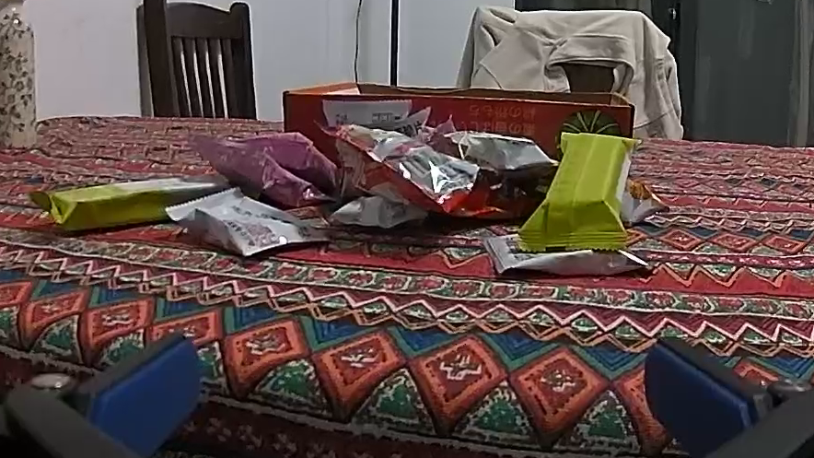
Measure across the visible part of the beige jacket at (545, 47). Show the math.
Actual span ≈ 50.8 cm
Edges: (470, 26), (678, 85)
Apparent span = √((678 − 470)² + (85 − 26)²) = 216 px
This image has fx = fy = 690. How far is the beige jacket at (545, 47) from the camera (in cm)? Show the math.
Depth = focal length × actual span ÷ apparent span = 690 × 50.8 ÷ 216 = 162.3 cm
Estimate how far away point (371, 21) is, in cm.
214.8
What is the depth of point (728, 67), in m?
2.447
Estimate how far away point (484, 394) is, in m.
0.217
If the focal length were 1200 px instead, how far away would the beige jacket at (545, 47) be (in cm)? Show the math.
Depth = focal length × actual span ÷ apparent span = 1200 × 50.8 ÷ 216 = 282.2 cm
